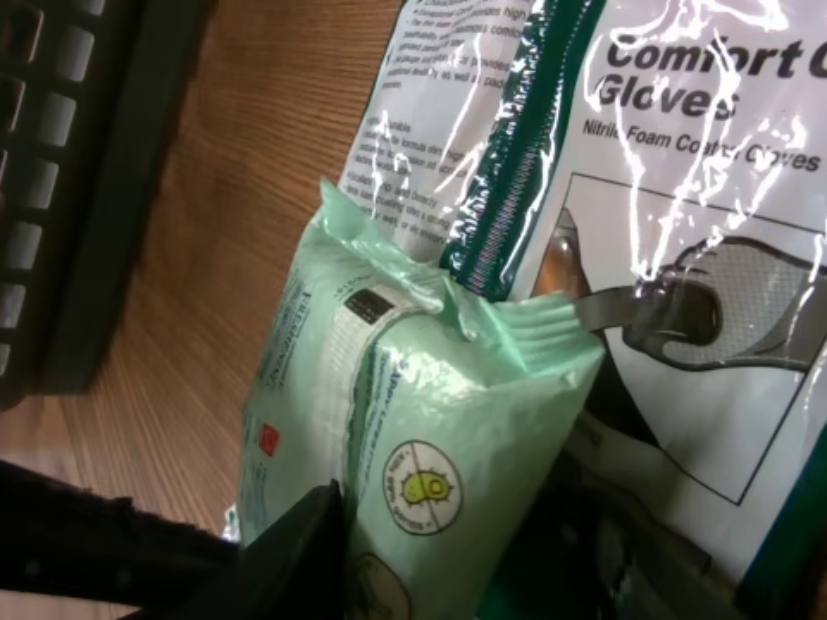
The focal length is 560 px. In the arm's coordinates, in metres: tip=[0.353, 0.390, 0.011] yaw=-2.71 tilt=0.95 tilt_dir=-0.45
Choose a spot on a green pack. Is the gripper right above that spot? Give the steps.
Green pack: pixel (422, 386)
Spot straight below the gripper: (460, 513)
Offset right in the picture ≈ 0.009 m (as if seen from straight overhead; perspective puts the point's pixel left of the landing spot)
Offset up in the picture ≈ 0.019 m
Picture right, in the arm's axes = (cos(yaw), sin(yaw)) = (cos(-2.71), sin(-2.71)) = (-0.908, -0.418)
Picture up, in the arm's axes = (-sin(yaw), cos(yaw)) = (0.418, -0.908)
Move = offset right × picture right + offset up × picture up = 0.009 × (-0.908, -0.418) + 0.019 × (0.418, -0.908) = (0.000, -0.021) m
Target = tip + move = (0.353, 0.390) + (0.000, -0.021) = (0.353, 0.369) m
Length of the move = √(0.000² + (-0.021)²) = 0.021 m
Lined up (within 0.02 m)? 0.021 ≥ 0.02, so no
